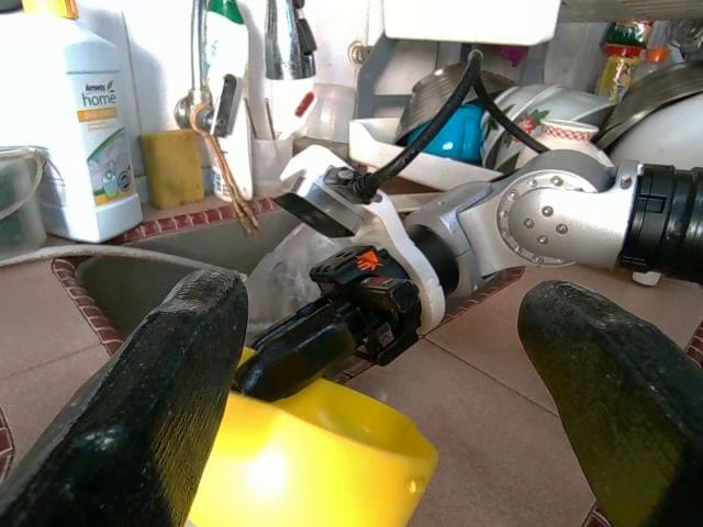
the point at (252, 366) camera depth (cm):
19.1
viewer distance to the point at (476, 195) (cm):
26.4
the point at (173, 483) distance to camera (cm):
6.5
